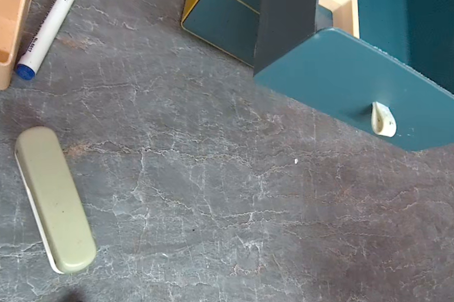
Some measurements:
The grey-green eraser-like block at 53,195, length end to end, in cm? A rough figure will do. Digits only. 10
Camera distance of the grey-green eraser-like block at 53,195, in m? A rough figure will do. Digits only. 0.25
